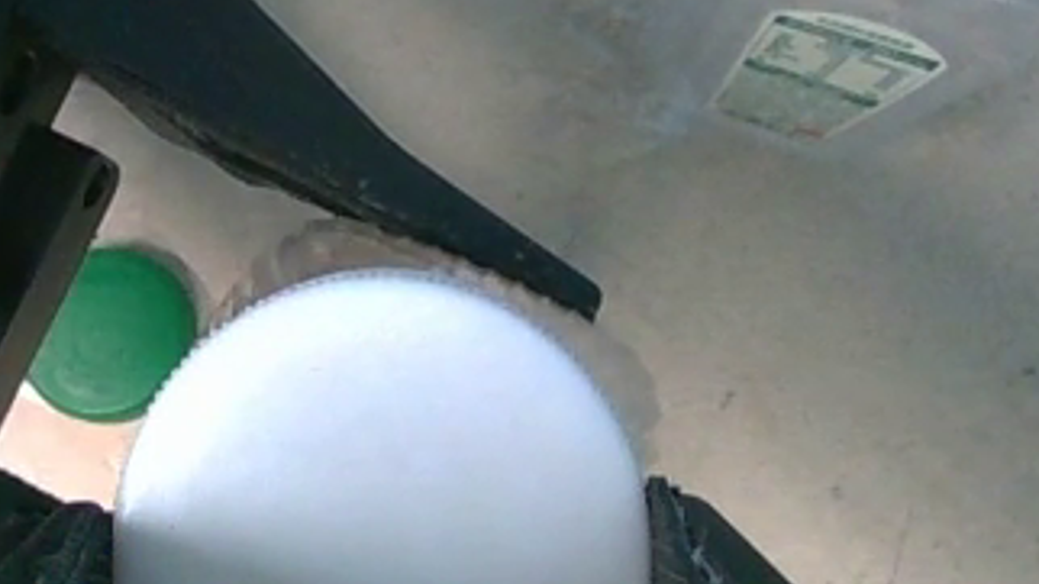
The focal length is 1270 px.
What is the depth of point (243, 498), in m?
0.089
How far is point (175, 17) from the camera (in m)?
0.146
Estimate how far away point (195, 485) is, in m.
0.089
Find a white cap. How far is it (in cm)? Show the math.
Position in the image: (379, 546)
Opposite edges: (114, 529), (649, 539)
Apparent span = sqrt((649 - 114)^2 + (539 - 529)^2) = 535 px
Actual span ≈ 3.8 cm
Distance = focal length * actual span / apparent span = 1270 * 3.8 / 535 = 9.0 cm
